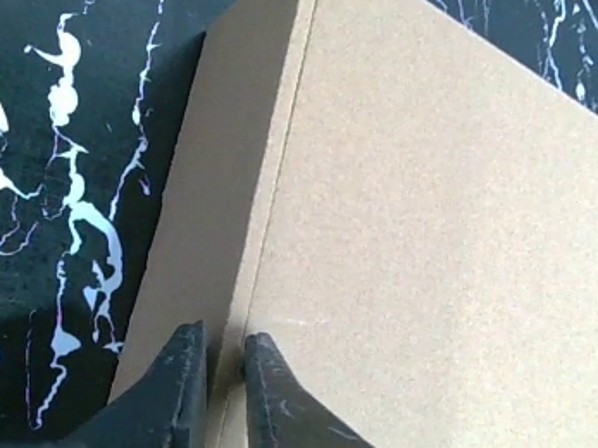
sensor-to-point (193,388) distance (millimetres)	105
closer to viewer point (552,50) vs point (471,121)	point (471,121)
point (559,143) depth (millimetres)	220
